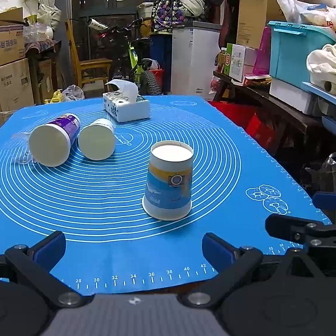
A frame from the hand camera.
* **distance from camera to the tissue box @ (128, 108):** 0.521 m.
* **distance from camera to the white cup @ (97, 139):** 0.377 m.
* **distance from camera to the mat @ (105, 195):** 0.317 m.
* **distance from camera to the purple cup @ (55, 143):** 0.357 m.
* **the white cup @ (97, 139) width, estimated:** 0.068 m.
